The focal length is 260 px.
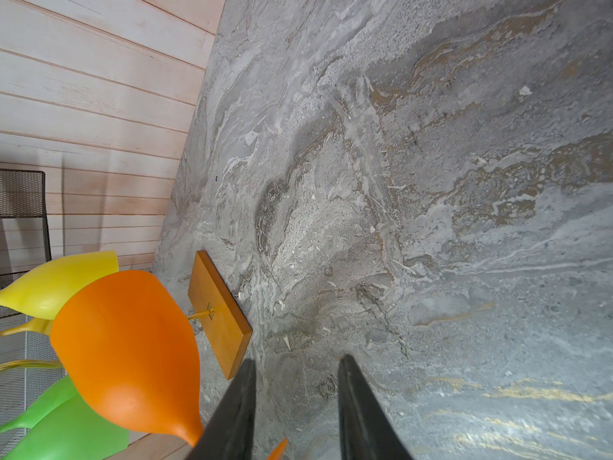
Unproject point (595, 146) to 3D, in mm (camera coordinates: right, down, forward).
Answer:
(169, -46, 159)

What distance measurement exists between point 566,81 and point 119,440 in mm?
543

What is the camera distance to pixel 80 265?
1.030 feet

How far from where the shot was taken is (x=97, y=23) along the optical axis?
1.304ft

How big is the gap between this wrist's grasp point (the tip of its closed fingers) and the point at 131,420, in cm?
14.7

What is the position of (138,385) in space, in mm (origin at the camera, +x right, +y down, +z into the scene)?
(-110, 95, 164)

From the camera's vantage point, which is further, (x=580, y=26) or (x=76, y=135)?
(x=76, y=135)

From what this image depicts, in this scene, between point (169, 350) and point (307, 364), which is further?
point (307, 364)

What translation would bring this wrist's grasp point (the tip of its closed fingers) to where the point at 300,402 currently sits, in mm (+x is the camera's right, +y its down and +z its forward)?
(-5, 175, 267)

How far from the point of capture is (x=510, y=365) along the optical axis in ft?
0.637

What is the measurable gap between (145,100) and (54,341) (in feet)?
1.615

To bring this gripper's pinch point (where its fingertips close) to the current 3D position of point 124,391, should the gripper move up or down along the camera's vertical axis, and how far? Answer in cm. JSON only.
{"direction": "down", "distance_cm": 4.8}

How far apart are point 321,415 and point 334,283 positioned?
16.7cm

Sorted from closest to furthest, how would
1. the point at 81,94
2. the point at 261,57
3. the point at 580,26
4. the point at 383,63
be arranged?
the point at 580,26
the point at 383,63
the point at 261,57
the point at 81,94

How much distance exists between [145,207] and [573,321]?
0.835 meters

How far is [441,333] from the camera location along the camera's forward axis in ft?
0.739

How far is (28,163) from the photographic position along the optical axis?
494 millimetres

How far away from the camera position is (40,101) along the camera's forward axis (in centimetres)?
43.3

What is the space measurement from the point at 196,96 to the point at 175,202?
270 millimetres

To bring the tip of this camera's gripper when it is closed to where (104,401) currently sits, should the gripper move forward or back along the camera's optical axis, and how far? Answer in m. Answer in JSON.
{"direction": "forward", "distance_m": 0.067}

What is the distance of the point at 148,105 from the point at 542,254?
65.5cm

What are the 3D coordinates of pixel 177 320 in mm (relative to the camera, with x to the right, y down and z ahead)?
(-102, 66, 198)

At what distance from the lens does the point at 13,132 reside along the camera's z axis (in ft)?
1.460

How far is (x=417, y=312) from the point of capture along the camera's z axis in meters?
0.239

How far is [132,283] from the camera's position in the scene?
19.3 cm

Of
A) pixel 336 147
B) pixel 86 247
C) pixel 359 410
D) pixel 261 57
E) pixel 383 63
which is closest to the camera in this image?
pixel 359 410

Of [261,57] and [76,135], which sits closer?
[261,57]
